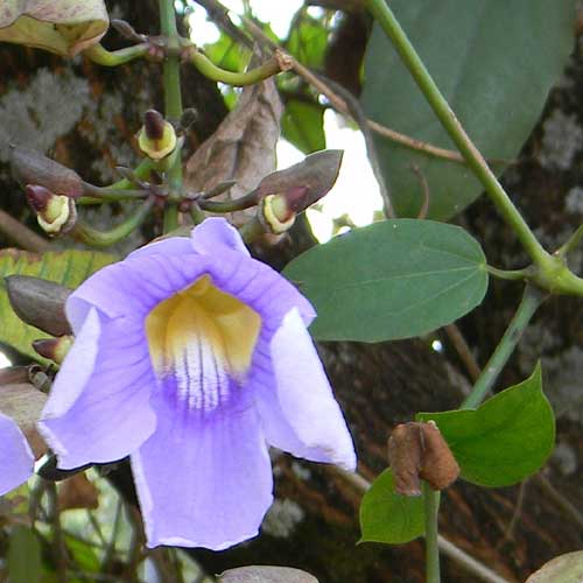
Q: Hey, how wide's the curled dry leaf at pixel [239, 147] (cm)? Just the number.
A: 1.9
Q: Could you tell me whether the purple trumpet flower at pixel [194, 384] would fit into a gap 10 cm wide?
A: Yes
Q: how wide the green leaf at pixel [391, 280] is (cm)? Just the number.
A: 3.1
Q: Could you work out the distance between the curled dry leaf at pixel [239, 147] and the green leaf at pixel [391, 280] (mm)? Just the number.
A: 56
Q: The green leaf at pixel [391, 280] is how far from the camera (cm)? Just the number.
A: 48.5
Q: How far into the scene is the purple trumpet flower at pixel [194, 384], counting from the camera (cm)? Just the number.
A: 42.3
